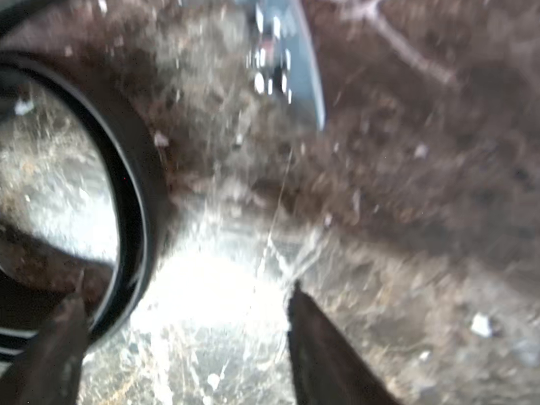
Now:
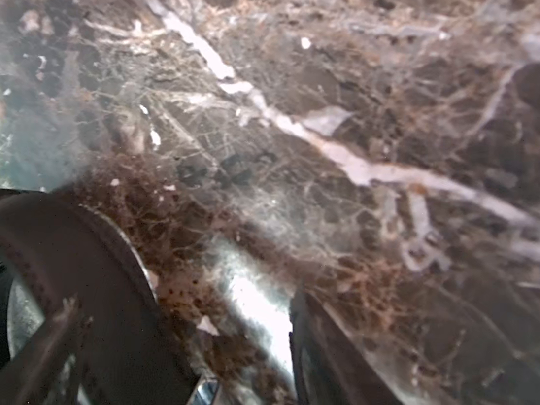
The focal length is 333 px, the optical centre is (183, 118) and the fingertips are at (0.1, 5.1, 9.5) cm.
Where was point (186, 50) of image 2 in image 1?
out of view
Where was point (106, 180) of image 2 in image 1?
[59, 53]
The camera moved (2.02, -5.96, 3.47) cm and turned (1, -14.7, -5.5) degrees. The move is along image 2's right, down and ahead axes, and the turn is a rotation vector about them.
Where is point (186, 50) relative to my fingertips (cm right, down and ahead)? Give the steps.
Match in image 1: out of view, so can't triangulate
Depth ≈ 13.3 cm
Right of the camera ≈ 0.1 cm
Down from the camera ≈ -2.5 cm
From the fingertips = (right, down, depth) - fingertips = (0.1, -2.5, 13.3) - (0.1, 5.1, 9.5) = (0.0, -7.6, 3.8) cm
Would closing now pinch that exact spot? no
